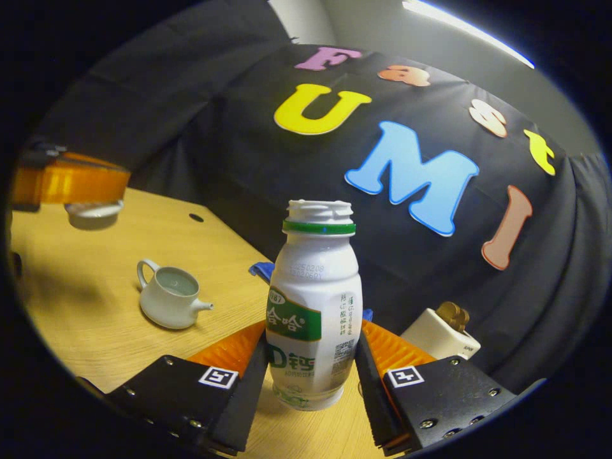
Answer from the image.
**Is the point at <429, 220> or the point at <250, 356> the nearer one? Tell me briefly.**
The point at <250, 356> is nearer the lens.

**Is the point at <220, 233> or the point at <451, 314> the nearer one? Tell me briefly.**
The point at <451, 314> is nearer the lens.

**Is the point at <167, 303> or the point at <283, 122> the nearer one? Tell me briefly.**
The point at <167, 303> is nearer the lens.

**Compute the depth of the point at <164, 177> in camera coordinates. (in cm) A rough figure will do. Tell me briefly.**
Maybe 61 centimeters.

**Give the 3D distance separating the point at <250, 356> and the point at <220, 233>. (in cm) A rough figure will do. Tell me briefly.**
I get 58 centimeters.

